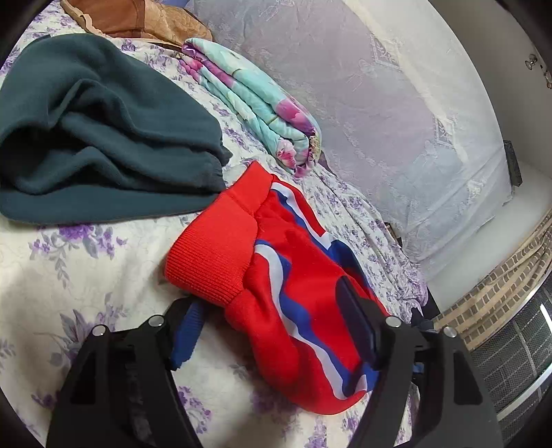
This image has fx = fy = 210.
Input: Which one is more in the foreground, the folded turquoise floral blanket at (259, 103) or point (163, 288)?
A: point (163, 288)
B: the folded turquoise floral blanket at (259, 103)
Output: A
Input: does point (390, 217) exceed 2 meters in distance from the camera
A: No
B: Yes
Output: A
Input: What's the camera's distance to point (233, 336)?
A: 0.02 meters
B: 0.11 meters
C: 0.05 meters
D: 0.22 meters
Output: B
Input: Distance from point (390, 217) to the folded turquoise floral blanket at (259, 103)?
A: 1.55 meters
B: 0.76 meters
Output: B
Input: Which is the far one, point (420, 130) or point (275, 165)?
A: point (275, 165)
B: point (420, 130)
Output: B
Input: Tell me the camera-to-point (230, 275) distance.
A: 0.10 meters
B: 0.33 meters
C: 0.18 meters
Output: A
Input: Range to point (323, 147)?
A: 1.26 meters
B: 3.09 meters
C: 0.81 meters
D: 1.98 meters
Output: C
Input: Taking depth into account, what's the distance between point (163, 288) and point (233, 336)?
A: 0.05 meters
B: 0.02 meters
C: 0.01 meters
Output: A
